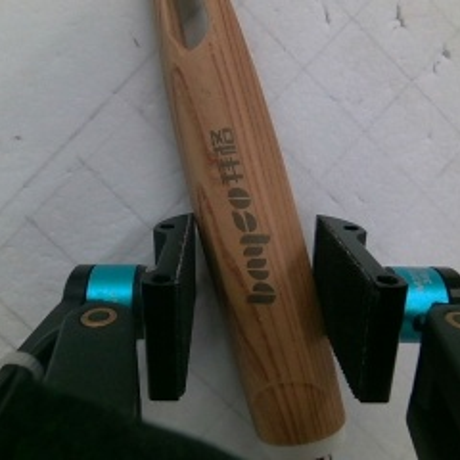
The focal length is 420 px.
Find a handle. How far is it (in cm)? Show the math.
Position in the image: (238, 186)
Edges: (199, 231), (294, 205)
Span in pixels = √((294 − 199)² + (231 − 205)²) = 98 px
Physical span ≈ 1.9 cm
Distance from the camera = focal length × physical span ÷ span in pixels = 420 × 1.9 ÷ 98 = 8.1 cm
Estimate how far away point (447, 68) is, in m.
0.114
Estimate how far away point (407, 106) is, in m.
0.113
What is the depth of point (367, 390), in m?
0.071
